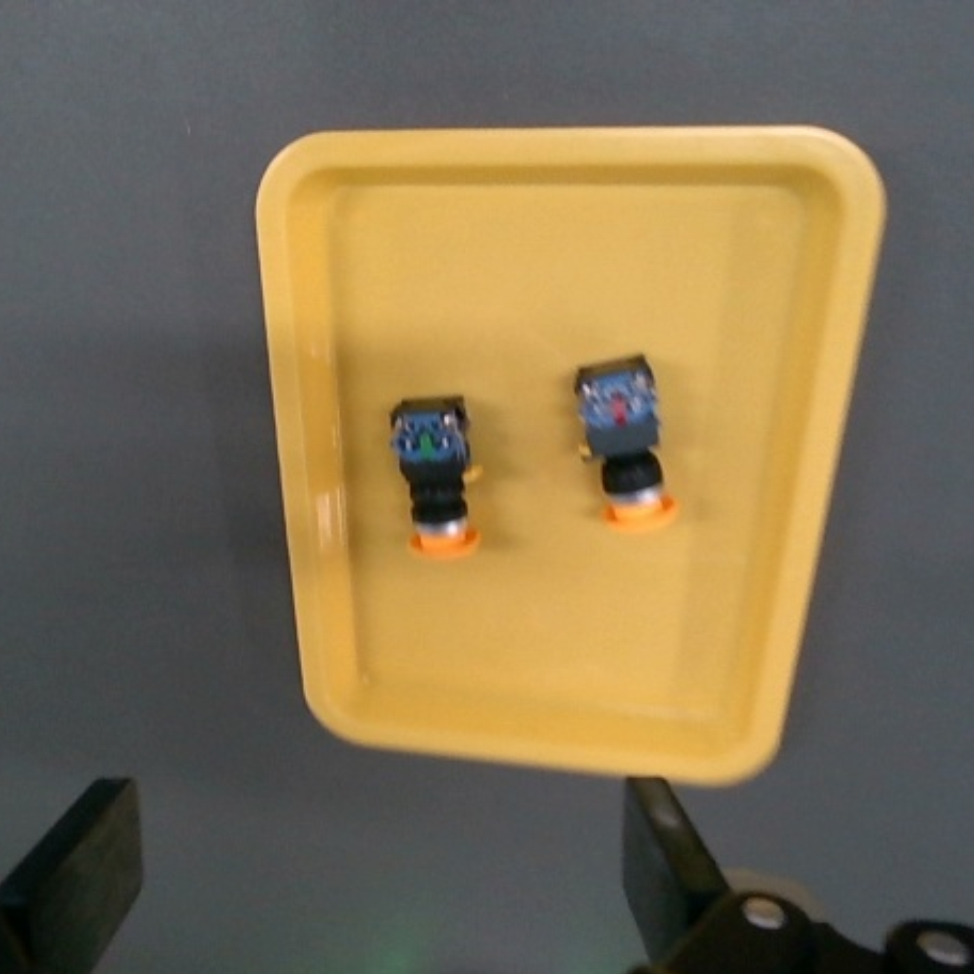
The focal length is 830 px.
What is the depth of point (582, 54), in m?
0.35
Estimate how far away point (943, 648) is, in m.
0.43
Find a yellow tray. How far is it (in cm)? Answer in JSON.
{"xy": [473, 265], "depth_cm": 39.5}
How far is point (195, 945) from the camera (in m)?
0.65
